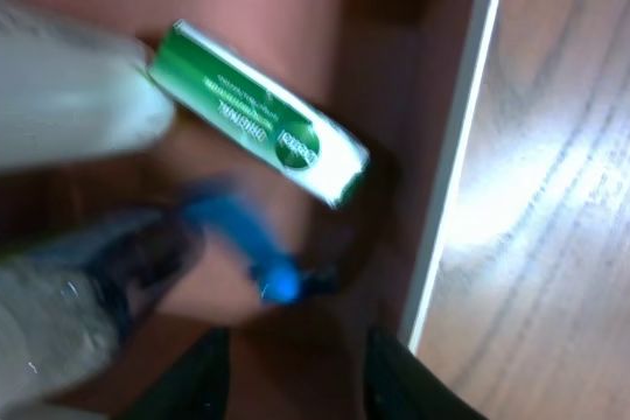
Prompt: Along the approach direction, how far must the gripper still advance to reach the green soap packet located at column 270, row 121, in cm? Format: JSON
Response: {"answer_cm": 7.7}

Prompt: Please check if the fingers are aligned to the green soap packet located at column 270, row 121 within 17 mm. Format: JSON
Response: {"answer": false}

